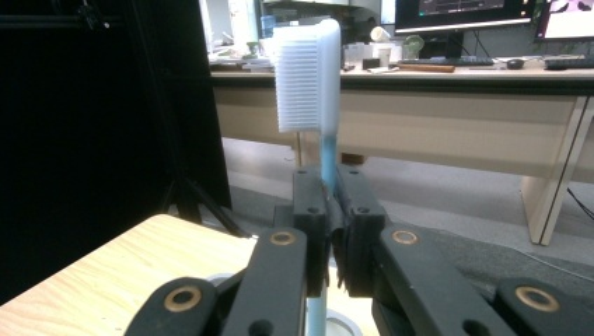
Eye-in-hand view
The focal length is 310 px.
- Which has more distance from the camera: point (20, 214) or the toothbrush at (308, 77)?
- point (20, 214)
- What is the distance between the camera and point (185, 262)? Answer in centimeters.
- 46.6 centimeters
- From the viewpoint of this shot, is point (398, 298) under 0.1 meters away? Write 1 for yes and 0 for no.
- 1
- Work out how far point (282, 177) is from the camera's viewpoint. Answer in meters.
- 2.213 meters
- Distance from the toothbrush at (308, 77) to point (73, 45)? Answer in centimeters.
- 127.3 centimeters
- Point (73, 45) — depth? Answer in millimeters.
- 1028 millimeters
